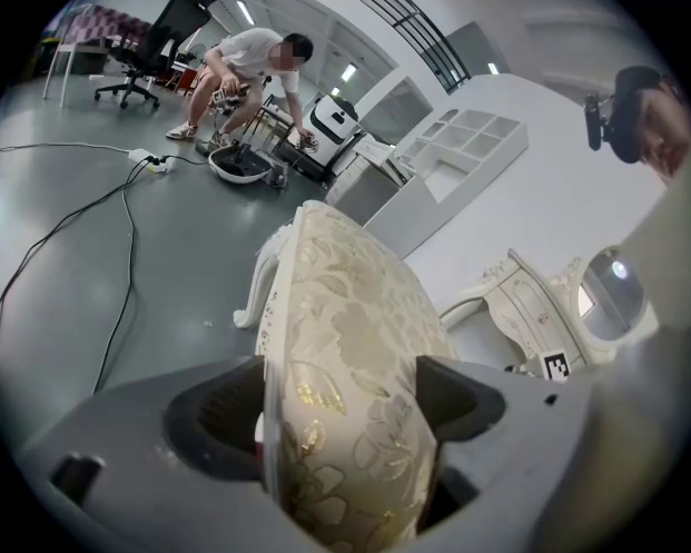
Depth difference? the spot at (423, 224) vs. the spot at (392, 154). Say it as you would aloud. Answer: forty-three centimetres
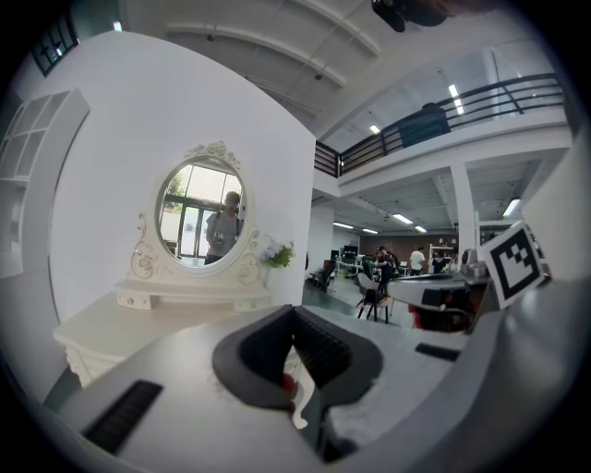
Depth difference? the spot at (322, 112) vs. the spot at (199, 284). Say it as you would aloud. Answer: three hundred thirty-eight centimetres
